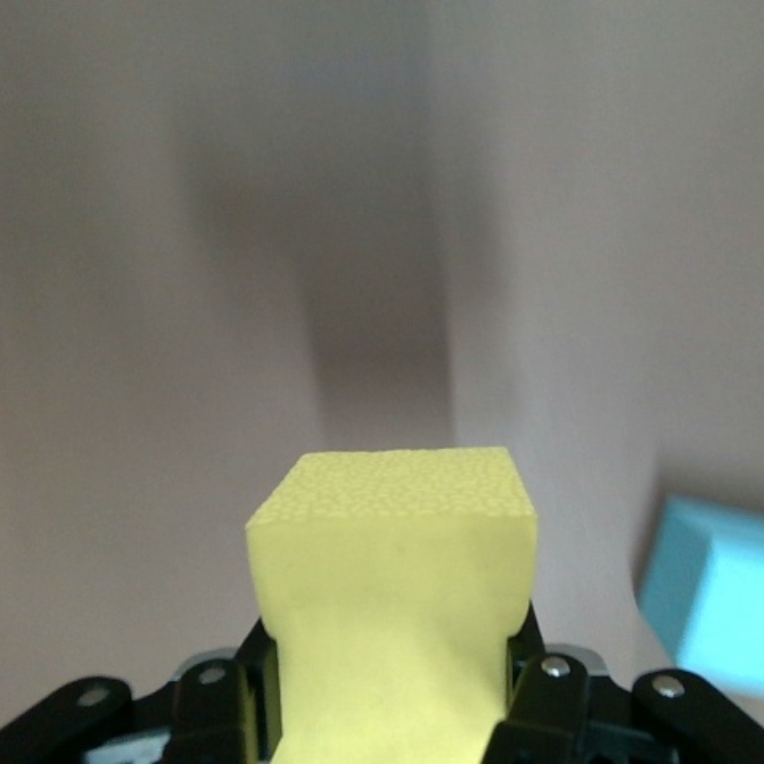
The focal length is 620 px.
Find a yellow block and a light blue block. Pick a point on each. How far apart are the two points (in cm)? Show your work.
Yellow block: at (392, 557), depth ≈ 12.6 cm
Light blue block: at (745, 600), depth ≈ 25.8 cm
Offset in the image plane ≈ 14.9 cm
Depth offset = 25.8 - 12.6 = 13.2 cm
Total distance = sqrt(offset in the image plane^2 + depth offset^2) = sqrt(14.9^2 + 13.2^2) = 19.9 cm
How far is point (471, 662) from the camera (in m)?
0.128
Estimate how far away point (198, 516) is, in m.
0.313
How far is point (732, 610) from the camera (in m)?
0.259
